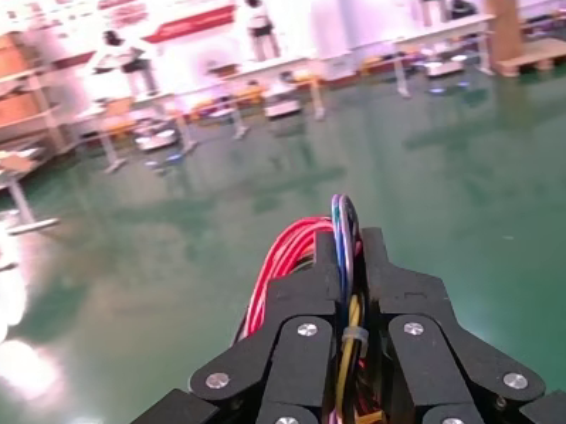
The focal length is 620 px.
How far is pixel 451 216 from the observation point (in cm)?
335.1

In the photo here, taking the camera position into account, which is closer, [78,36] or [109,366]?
[109,366]

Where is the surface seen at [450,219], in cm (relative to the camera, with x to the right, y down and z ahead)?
(91.7, 4.1, 333.7)

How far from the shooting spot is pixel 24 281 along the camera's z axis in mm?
4303

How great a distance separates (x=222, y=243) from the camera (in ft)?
13.389

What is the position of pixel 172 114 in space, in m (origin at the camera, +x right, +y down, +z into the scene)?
(-1.251, -1.108, 7.181)

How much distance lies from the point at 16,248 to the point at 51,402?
8.058 feet

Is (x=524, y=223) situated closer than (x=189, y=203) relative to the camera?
Yes

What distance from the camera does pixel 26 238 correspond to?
5213 millimetres

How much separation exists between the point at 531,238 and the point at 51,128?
5.927 metres

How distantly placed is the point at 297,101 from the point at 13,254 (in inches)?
137.73

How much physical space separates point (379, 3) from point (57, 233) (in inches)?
164.55

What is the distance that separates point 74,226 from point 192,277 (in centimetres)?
189.9

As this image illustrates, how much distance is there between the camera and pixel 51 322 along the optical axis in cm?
364.0

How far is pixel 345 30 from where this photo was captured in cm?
701.0

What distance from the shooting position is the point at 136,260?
4166 millimetres

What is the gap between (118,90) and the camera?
23.786ft

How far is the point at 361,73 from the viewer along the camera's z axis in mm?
7142

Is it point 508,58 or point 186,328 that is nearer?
point 186,328

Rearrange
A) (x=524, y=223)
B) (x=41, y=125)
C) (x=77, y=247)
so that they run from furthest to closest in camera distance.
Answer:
(x=41, y=125) > (x=77, y=247) > (x=524, y=223)

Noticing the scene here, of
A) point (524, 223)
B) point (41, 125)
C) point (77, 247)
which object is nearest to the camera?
point (524, 223)

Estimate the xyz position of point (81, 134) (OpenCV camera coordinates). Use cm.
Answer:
(-235.9, -90.9, 743.8)

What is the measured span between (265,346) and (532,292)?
8.631 ft
